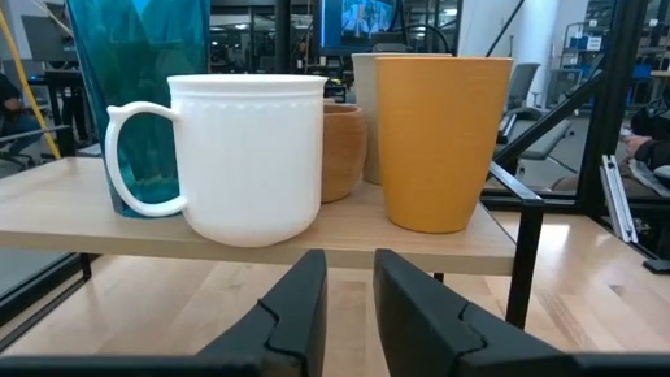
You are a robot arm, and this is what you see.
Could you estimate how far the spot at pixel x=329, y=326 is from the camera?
40.0cm
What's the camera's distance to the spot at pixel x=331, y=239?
24.0cm
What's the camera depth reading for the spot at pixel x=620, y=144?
74.0cm
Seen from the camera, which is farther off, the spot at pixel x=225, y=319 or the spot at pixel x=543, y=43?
the spot at pixel x=543, y=43
